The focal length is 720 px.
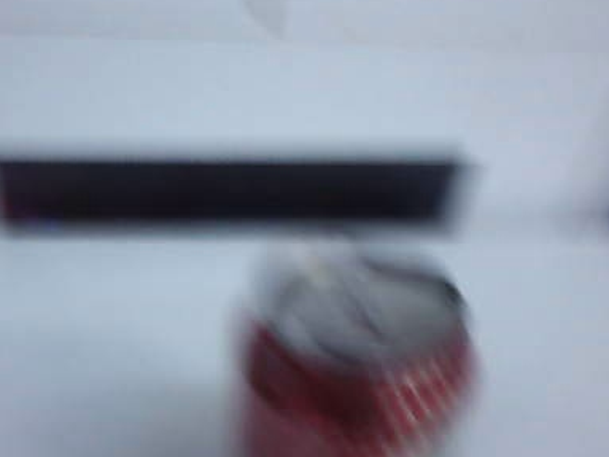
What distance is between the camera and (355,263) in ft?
0.669

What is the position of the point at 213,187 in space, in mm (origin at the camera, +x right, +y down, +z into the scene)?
(-48, -22, 377)

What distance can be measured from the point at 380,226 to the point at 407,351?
239 millimetres

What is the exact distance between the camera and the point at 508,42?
0.346 m

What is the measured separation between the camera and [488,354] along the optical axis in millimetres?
345

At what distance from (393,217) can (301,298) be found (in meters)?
0.225

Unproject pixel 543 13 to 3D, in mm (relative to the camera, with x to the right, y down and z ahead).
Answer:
(109, -99, 339)

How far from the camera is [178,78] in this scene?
33.2cm

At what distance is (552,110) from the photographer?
0.377 meters

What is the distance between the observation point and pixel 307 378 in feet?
0.580

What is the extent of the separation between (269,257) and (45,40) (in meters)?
0.151

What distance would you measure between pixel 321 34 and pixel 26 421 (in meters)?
0.207

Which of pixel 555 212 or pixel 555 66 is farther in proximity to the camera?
pixel 555 212

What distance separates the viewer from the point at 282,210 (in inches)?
15.56

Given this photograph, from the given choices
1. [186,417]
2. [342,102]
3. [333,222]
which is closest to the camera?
[186,417]

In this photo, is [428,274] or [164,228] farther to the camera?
[164,228]

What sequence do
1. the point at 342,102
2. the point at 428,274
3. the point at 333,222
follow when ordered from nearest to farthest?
the point at 428,274 < the point at 342,102 < the point at 333,222

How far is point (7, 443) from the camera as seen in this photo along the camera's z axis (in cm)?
27.4

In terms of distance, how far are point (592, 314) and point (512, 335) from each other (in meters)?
0.050

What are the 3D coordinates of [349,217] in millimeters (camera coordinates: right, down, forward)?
(25, -6, 406)

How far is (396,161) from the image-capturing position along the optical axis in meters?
0.384

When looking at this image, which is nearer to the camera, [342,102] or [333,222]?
[342,102]

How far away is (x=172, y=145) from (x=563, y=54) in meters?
0.195
